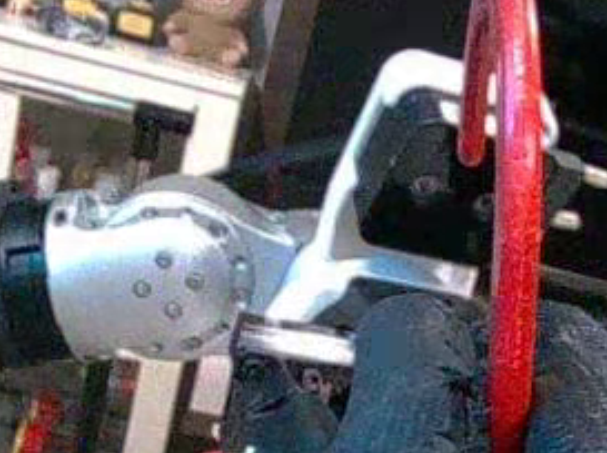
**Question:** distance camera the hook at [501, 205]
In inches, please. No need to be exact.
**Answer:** That's 3 inches.

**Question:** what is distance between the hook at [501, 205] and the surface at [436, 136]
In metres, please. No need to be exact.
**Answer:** Approximately 0.15 metres.

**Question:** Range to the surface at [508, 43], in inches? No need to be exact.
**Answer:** Estimated at 3 inches.

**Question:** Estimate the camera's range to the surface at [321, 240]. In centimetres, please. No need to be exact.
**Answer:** Its depth is about 25 centimetres.

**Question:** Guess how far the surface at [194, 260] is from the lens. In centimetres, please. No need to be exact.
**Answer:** It's 29 centimetres away.

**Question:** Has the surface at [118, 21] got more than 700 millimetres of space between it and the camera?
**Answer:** yep

